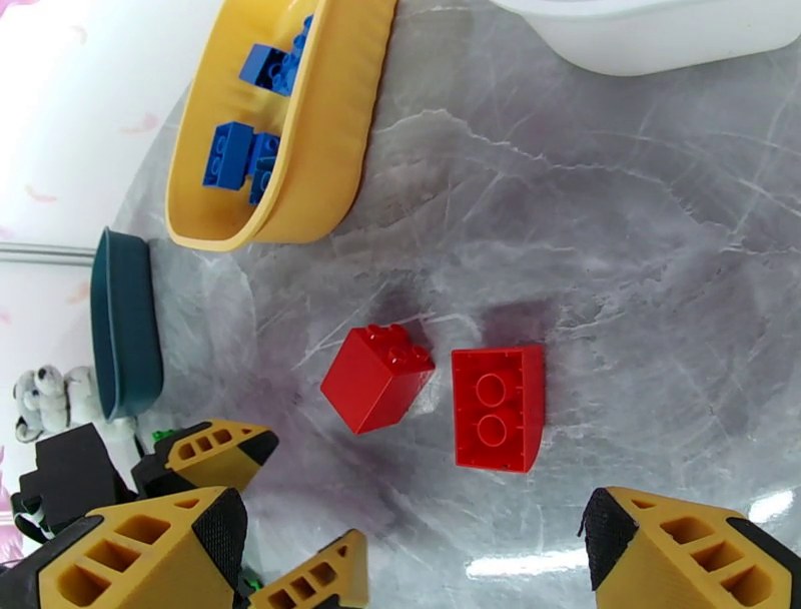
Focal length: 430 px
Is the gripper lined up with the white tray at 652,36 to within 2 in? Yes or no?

No.

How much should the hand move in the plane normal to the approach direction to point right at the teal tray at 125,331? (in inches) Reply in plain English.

The in-plane displacement from the gripper axis to the teal tray at 125,331 amounts to 12.7 in to the left and 4.7 in down.

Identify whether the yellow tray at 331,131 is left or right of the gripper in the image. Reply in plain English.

Compared with the jaws, the yellow tray at 331,131 is off to the left.

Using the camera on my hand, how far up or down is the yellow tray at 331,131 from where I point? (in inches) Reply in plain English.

In the tool frame, the up-or-down offset from the tool line to the yellow tray at 331,131 is 2.9 in up.

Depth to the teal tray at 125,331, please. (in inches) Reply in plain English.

The camera's distance to the teal tray at 125,331 comes out to 15.5 in.

